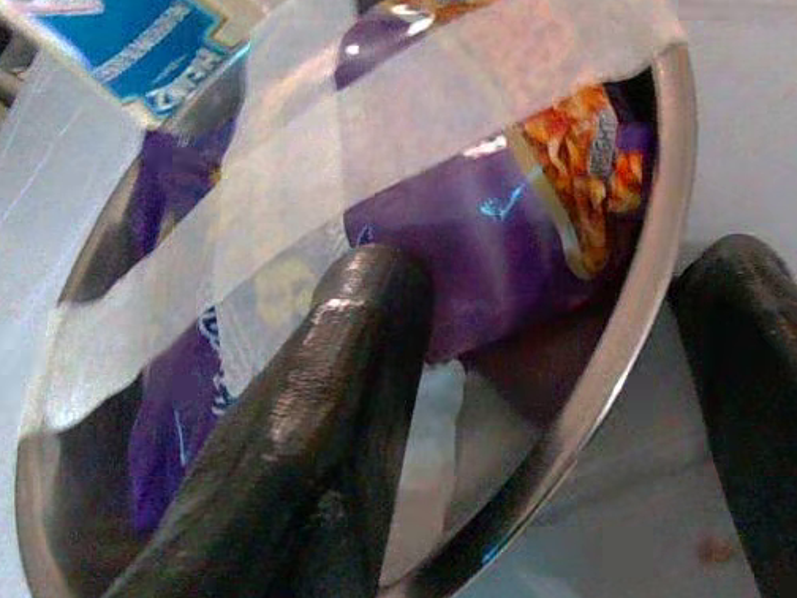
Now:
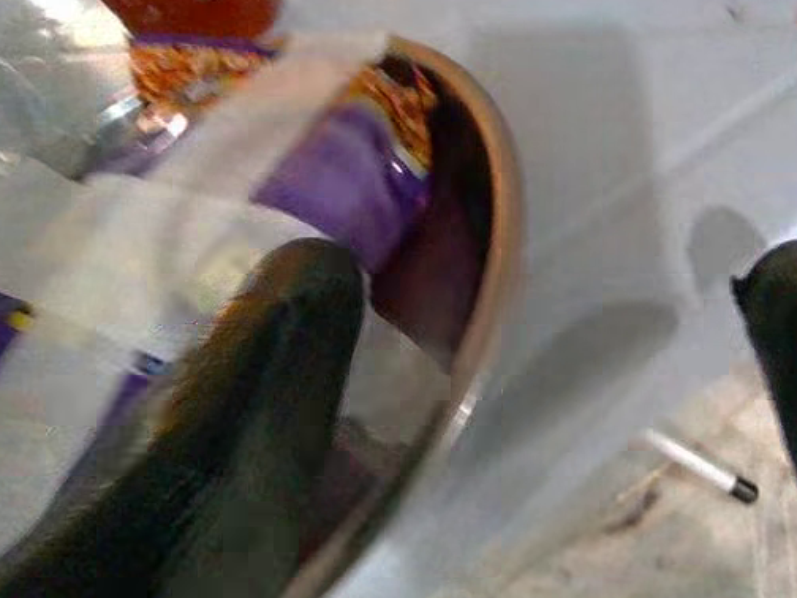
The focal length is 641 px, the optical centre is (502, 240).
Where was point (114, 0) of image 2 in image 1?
out of view
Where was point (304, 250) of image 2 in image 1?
on the gripper
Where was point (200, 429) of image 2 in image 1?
on the gripper
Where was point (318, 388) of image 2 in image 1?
on the gripper
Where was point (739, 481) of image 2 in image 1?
out of view
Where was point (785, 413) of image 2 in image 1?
on the gripper
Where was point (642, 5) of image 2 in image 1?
out of view
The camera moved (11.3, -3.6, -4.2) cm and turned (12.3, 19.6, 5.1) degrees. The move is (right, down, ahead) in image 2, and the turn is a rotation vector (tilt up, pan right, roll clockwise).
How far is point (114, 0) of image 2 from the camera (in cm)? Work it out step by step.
In image 1: out of view, so can't triangulate
Estimated depth ≈ 22.1 cm
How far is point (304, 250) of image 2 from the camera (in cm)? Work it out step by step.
In image 1: it moves with the camera, so can't triangulate
Estimated depth ≈ 9.2 cm
